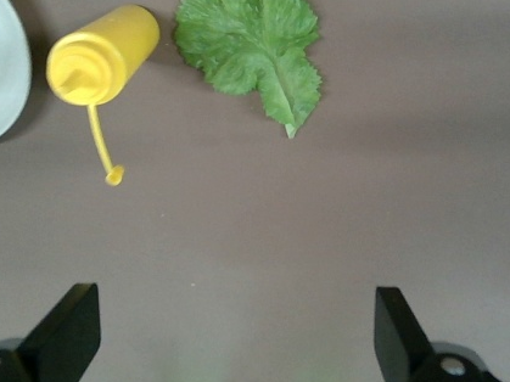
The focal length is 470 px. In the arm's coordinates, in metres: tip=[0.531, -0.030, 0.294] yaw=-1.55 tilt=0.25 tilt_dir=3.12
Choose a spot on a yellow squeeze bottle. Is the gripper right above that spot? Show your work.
Yellow squeeze bottle: at (101, 59)
Going straight down, the gripper lands at: (259, 83)
Error right in the picture ≈ -0.091 m
Error up in the picture ≈ 0.053 m
Picture right, in the arm's axes = (cos(yaw), sin(yaw)) = (cos(-1.55), sin(-1.55)) = (0.021, -1.000)
Picture up, in the arm's axes = (-sin(yaw), cos(yaw)) = (1.000, 0.021)
Move = error right · picture right + error up · picture up = -0.091 · (0.021, -1.000) + 0.053 · (1.000, 0.021) = (0.051, 0.092) m
New position = tip + move = (0.531, -0.030) + (0.051, 0.092) = (0.582, 0.062) m
Length of the move = √(0.051² + 0.092²) = 0.105 m
Lined up (within 0.02 m)? 0.105 ≥ 0.02, so no
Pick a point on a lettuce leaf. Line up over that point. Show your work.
Lettuce leaf: at (251, 39)
Going straight down, the gripper lands at: (259, 83)
Error right in the picture ≈ -0.006 m
Error up in the picture ≈ 0.039 m
Picture right, in the arm's axes = (cos(yaw), sin(yaw)) = (cos(-1.55), sin(-1.55)) = (0.021, -1.000)
Picture up, in the arm's axes = (-sin(yaw), cos(yaw)) = (1.000, 0.021)
Move = error right · picture right + error up · picture up = -0.006 · (0.021, -1.000) + 0.039 · (1.000, 0.021) = (0.039, 0.007) m
New position = tip + move = (0.531, -0.030) + (0.039, 0.007) = (0.570, -0.023) m
Length of the move = √(0.039² + 0.007²) = 0.040 m
Lined up already (within 0.02 m)? 0.040 ≥ 0.02, so no
